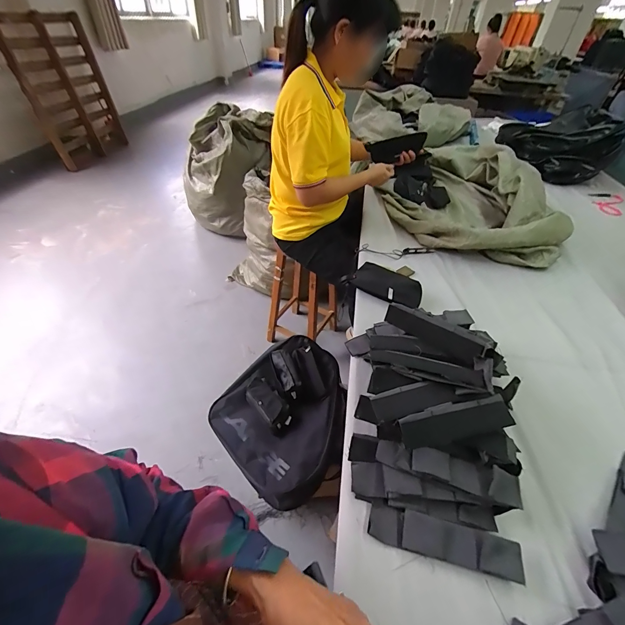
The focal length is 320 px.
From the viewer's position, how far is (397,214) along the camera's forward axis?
44.31 inches

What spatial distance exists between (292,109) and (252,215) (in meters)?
0.89

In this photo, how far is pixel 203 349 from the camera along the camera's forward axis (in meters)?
1.61

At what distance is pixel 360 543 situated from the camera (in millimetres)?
437

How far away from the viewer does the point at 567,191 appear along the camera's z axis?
56.88 inches

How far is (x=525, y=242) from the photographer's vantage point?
928mm

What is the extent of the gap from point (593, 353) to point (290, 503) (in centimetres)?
82.5

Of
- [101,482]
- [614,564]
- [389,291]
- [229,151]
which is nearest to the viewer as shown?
[101,482]

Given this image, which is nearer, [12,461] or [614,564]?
[12,461]

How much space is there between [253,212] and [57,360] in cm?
123.0

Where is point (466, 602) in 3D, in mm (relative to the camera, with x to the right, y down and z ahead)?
(191, 360, 395)

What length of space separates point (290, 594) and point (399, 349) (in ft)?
1.29

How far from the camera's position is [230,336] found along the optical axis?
1.67 metres

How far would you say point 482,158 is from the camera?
1358 mm

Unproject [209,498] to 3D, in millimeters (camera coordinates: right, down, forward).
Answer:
(-105, 189, 322)

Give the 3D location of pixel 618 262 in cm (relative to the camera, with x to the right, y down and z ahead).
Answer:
(96.0, -15.7, 99.8)

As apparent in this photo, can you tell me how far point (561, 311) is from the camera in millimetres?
825

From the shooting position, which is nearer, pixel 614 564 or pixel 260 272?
pixel 614 564

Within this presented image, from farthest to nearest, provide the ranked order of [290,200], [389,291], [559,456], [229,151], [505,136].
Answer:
[229,151] → [505,136] → [290,200] → [389,291] → [559,456]

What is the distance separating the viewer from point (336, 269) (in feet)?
3.89

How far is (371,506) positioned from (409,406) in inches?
6.06

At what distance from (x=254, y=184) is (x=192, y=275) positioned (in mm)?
727

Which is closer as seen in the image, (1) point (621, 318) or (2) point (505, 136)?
(1) point (621, 318)
